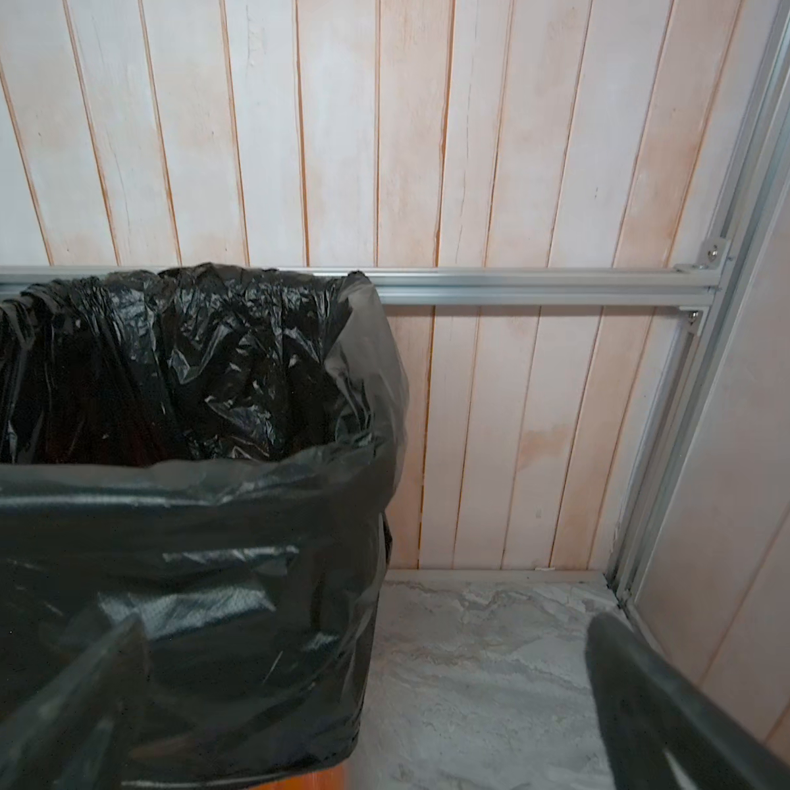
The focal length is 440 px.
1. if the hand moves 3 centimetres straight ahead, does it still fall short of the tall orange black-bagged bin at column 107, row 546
Yes.
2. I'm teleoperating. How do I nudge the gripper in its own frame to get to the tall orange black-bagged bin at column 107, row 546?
Left: 8.7 centimetres, down: 2.7 centimetres, forward: 5.3 centimetres.
